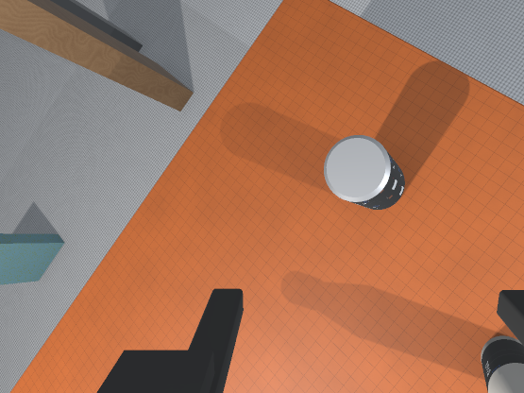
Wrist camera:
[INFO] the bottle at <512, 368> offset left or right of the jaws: Right by 14.6 centimetres
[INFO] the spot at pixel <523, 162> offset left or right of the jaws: Right by 22.4 centimetres
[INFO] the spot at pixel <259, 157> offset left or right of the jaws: Left by 8.3 centimetres
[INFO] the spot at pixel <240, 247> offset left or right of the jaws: Left by 10.7 centimetres
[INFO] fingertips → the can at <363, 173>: 25.0 centimetres
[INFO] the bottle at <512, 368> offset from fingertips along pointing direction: 15.3 centimetres
